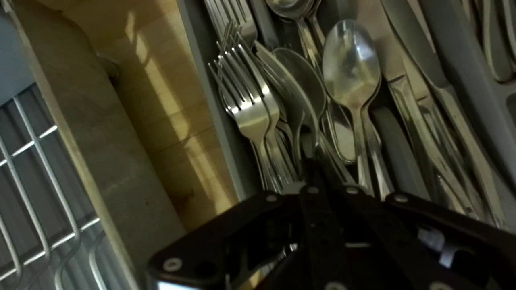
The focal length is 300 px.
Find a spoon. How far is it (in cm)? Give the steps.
Location: (352, 73)
Endpoints: (342, 20), (372, 189)
Apparent size = √((372 - 342)² + (189 - 20)²) = 172 px
Actual size ≈ 12.8 cm
Distance = focal length · actual size / apparent size = 300 · 12.8 / 172 = 22.3 cm
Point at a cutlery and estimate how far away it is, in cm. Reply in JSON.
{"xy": [405, 25], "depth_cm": 23.0}
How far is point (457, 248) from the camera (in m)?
0.101
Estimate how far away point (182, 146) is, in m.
0.278
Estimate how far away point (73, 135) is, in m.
0.161
